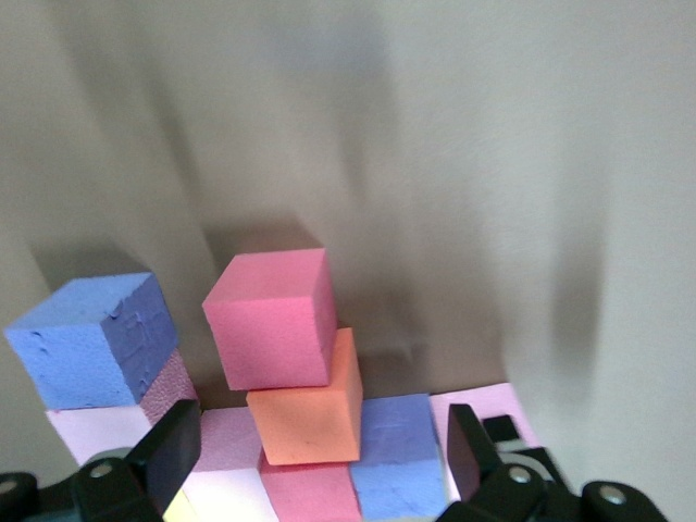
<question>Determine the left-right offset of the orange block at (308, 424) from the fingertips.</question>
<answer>1.6 cm to the left.</answer>
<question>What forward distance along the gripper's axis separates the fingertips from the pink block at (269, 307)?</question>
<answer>About 5.9 cm.</answer>
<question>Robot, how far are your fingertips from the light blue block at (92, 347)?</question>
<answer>About 15.2 cm.</answer>
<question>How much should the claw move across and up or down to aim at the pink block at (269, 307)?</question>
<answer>3.3 cm to the left, 3.6 cm up.</answer>
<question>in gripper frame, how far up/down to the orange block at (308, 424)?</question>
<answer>4.1 cm down.</answer>
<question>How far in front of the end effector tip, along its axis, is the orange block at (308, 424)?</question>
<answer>About 8.6 cm.</answer>
